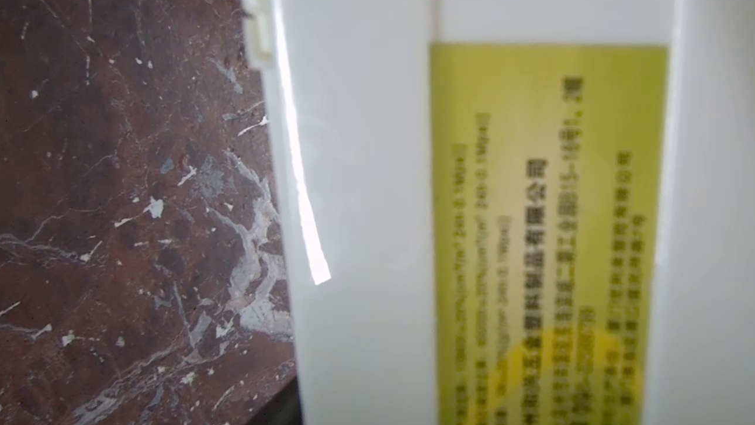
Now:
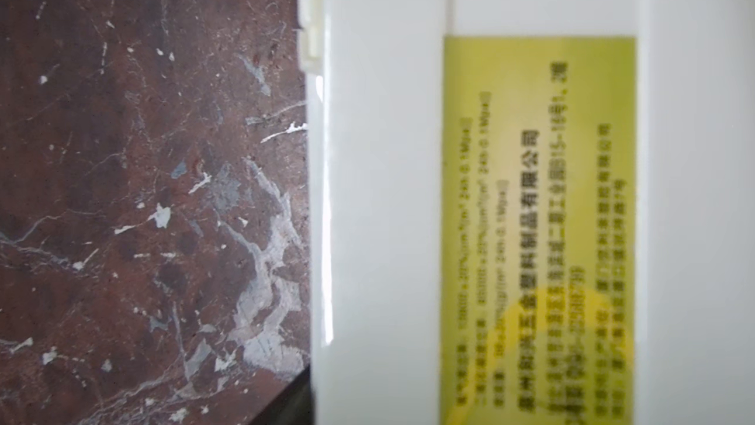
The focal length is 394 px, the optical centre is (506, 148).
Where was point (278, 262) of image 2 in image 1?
[263, 239]
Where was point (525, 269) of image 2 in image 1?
moved
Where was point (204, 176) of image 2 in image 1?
[190, 169]
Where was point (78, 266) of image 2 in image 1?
[85, 258]
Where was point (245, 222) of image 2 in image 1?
[230, 206]
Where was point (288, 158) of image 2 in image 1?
[263, 147]
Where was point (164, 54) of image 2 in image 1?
[143, 62]
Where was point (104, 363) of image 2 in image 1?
[117, 340]
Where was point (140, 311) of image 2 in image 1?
[145, 292]
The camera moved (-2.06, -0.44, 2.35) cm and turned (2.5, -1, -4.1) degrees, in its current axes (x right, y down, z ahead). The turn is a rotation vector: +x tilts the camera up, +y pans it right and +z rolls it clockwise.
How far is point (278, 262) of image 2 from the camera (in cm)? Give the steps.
Same point in image 1: (263, 239)
Lens distortion: small
Corrected for the turn = (263, 239) rotated by (-2.5, 1, 4.1) degrees = (264, 239)
Disparity in y = 239 − 262 = -23 px
Pixels from centre = 239 − 148 = 91 px
Depth = (focal length × move down − pixels from centre × move ahead) / disparity = (394 × (-0.44) − 91 × 2.35) / (-23) = (-173.36 − 213.85) / (-23) = -387.21 / (-23) = 16.8 cm
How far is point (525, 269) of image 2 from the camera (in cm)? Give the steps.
Same point in image 1: it moved, so can't triangulate
Depth ≈ 5.9 cm
